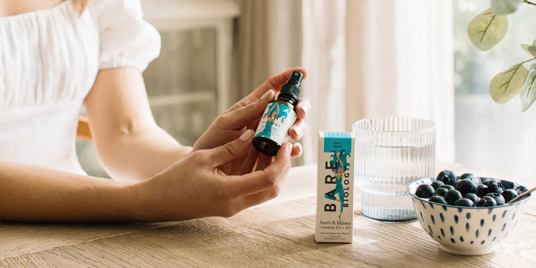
Q: Please estimate the real-world length of the spray bottle, taking its longest visible dimension. [metres] Leave out the unit.
A: 0.091
Q: Before the grasp: does the ribbed glass seen at [391, 164] fit within a 0.12 m grip aperture?
A: yes
Q: what length is the product box
[metres] Leave out the unit.
A: 0.111
Q: With the gripper opened to 0.02 m, will the product box fit between the fingers?
A: no
Q: Could you tell me whether the bowl of blueberries seen at [467, 211] would fit into a gap 0.05 m wide?
A: no
Q: Measure the width of the spray bottle from the image. [metres] Leave out the unit.
A: 0.032
Q: Please compute the straight-line distance between the spray bottle seen at [278, 117] and the ribbed glass seen at [391, 164]. [metres] Leave out the unit.
A: 0.137
